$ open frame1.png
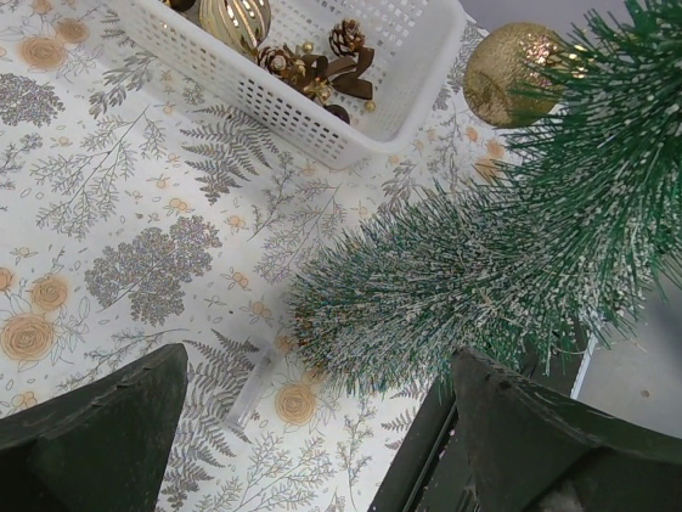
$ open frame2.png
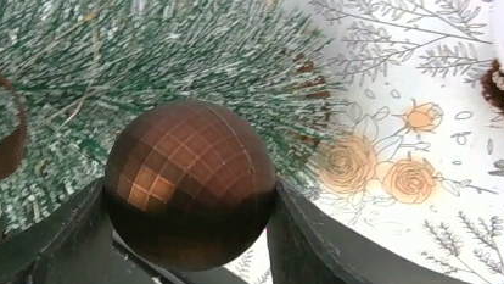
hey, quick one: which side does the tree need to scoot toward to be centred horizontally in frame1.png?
left

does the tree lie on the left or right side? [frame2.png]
left

